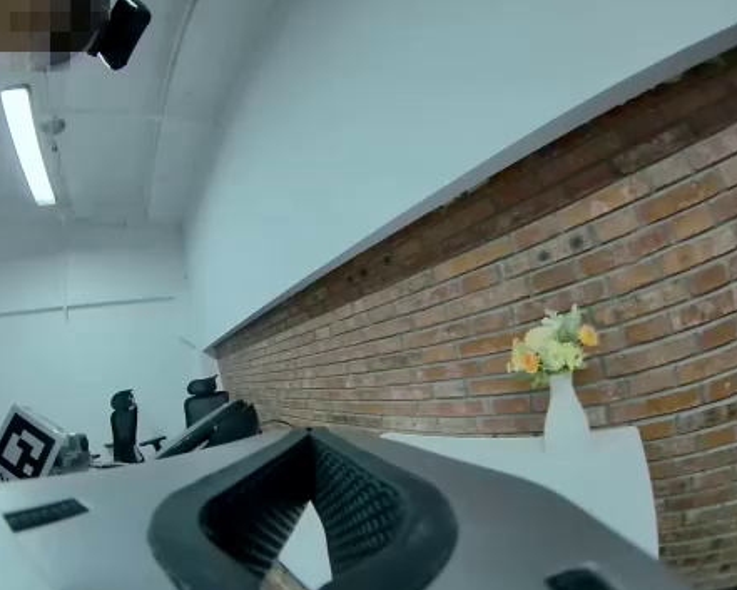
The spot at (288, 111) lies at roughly 922 mm from the camera.
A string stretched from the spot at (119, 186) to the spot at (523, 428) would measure 3258 mm.
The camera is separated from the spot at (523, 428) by 605 mm.
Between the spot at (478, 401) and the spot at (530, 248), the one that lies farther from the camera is the spot at (478, 401).
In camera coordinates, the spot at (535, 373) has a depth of 459 mm.
